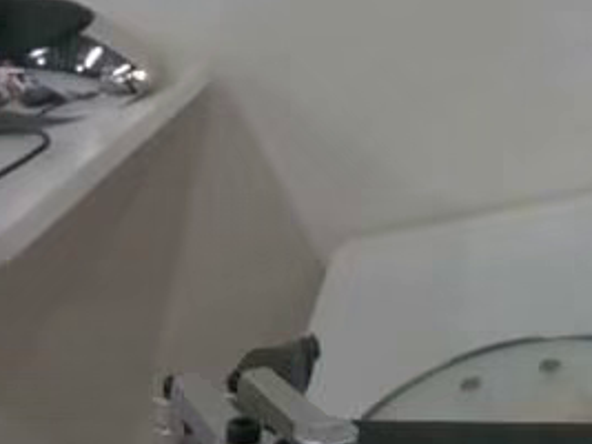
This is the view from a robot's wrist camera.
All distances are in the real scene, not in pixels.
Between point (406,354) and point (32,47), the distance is 393mm.
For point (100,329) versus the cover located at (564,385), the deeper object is point (100,329).
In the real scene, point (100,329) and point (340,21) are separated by 442mm, point to point.
